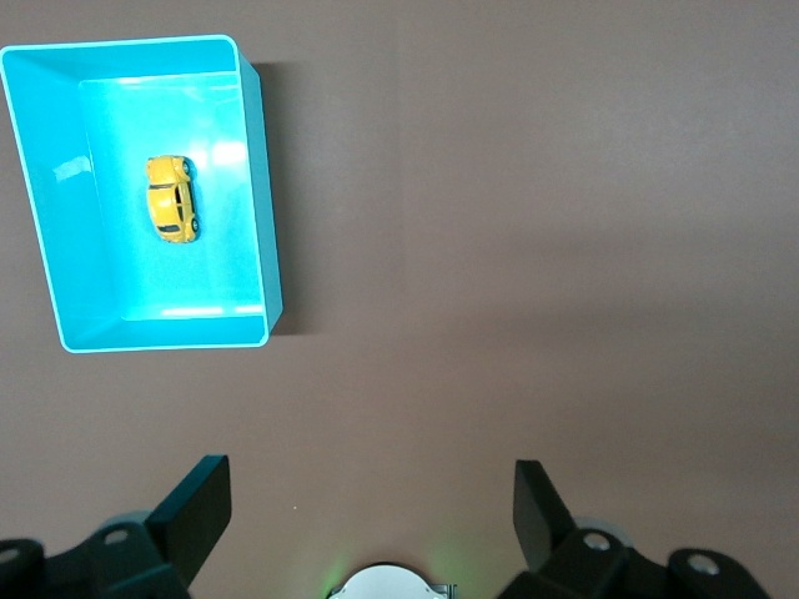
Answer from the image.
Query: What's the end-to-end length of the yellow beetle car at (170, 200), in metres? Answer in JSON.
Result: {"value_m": 0.101}
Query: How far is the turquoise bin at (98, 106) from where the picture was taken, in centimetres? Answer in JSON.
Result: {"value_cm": 58.0}
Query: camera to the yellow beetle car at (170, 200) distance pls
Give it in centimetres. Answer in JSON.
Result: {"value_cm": 56.9}
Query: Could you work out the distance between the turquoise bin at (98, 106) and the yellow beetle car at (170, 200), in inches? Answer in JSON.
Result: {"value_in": 5.9}
